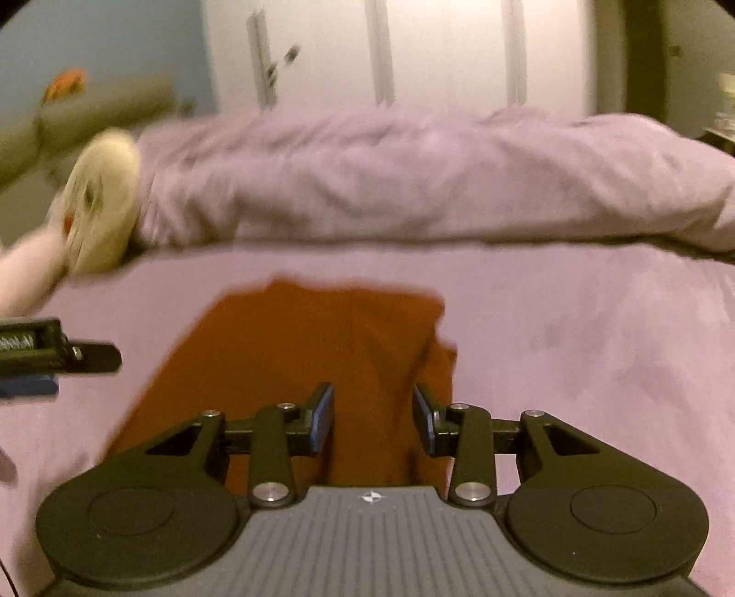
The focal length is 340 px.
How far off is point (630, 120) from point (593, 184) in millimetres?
397

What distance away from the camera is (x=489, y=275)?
367 mm

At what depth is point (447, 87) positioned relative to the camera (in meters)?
1.669

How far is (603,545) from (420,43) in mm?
2191

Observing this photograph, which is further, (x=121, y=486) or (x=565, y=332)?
(x=565, y=332)

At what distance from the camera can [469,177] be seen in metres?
0.421

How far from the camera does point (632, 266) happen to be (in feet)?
1.107

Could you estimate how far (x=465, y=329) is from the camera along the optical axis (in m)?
0.304

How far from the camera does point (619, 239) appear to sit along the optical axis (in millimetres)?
387

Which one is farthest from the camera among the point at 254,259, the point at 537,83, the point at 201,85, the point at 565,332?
the point at 201,85

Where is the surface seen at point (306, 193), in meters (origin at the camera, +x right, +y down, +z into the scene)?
(-0.093, -0.168, 0.459)

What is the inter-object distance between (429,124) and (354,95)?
5.307 feet

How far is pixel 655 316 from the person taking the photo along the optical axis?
26.8 cm

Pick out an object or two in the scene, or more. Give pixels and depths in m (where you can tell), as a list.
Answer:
- garment [298,349]
- bunched lilac duvet [414,175]: 0.433 m

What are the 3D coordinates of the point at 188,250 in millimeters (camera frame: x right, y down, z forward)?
(-322, -108, 532)

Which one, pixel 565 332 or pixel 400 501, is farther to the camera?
pixel 565 332

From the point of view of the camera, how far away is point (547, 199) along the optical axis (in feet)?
1.283

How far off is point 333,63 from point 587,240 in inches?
79.00
